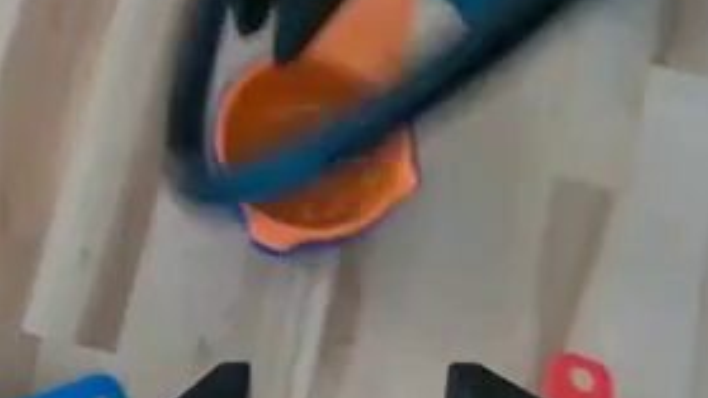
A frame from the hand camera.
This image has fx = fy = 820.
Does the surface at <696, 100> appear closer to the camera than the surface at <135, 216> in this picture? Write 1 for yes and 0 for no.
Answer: 0
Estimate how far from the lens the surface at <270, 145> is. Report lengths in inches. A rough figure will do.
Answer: The camera is 14 in from the surface at <270, 145>.
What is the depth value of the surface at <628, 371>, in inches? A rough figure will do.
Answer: About 16 in.
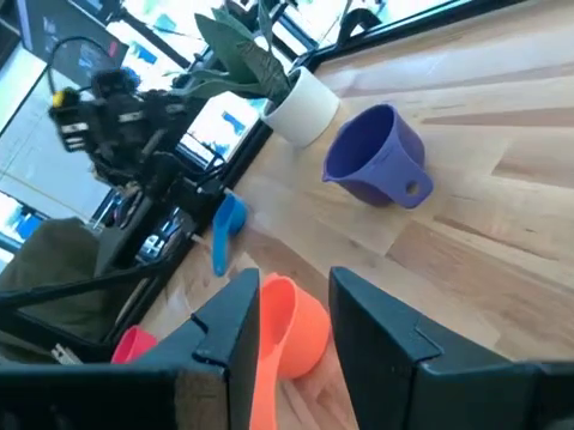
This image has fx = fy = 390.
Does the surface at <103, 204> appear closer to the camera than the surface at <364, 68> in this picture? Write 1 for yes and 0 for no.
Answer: 0
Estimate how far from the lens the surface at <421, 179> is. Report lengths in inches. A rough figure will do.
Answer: The camera is 11 in from the surface at <421, 179>.
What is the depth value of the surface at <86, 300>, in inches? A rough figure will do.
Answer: About 54 in.
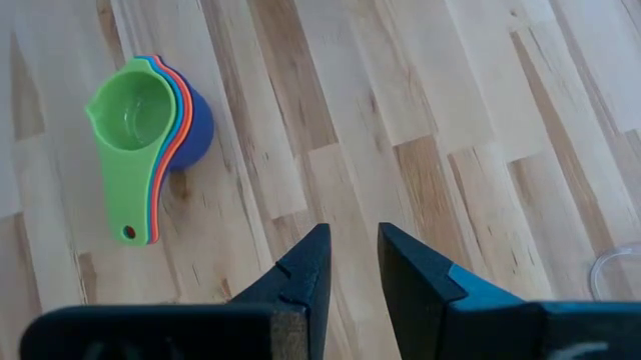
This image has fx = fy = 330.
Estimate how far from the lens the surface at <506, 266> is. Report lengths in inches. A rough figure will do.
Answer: The camera is 11 in from the surface at <506, 266>.
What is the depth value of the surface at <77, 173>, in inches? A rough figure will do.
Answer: About 12 in.
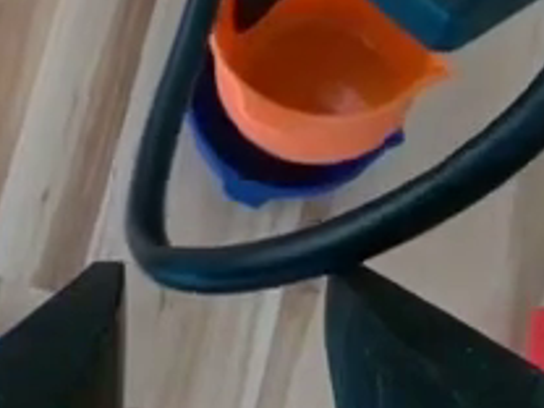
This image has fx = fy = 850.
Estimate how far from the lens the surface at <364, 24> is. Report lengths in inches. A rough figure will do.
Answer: The camera is 13 in from the surface at <364, 24>.
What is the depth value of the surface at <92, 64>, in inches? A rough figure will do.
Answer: About 15 in.
